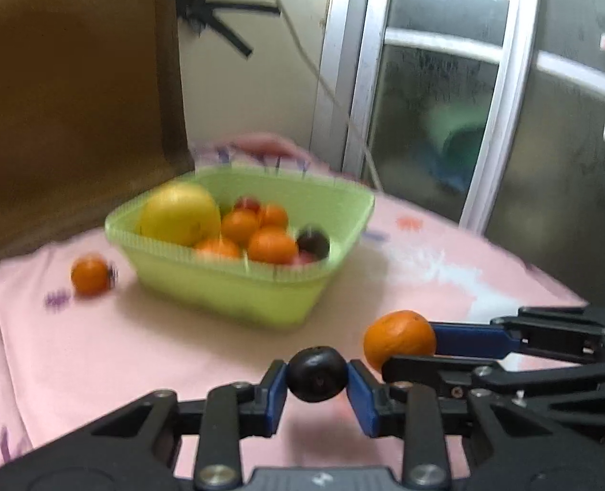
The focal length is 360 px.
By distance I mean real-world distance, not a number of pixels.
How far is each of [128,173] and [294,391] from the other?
1.196 feet

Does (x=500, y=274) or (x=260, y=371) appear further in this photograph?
(x=500, y=274)

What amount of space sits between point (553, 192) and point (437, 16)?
31.7 centimetres

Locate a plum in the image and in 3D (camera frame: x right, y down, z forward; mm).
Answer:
(316, 374), at (6, 53, 141)

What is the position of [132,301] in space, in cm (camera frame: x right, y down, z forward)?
(-12.0, 3.7, 22.9)

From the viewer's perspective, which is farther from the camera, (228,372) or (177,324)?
(177,324)

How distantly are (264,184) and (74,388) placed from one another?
244 mm

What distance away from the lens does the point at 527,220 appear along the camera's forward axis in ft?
1.369

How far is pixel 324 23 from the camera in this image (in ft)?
1.758

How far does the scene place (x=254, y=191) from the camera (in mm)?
342

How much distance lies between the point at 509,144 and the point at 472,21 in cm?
20.5

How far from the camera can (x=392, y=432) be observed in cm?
9.8

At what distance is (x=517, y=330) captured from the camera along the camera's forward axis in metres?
0.153

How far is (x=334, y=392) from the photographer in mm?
141

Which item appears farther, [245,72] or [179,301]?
[245,72]

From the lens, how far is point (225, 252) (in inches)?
8.93

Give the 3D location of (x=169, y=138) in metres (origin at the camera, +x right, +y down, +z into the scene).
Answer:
(-0.174, -0.142, 0.429)

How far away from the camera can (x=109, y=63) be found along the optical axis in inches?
12.92
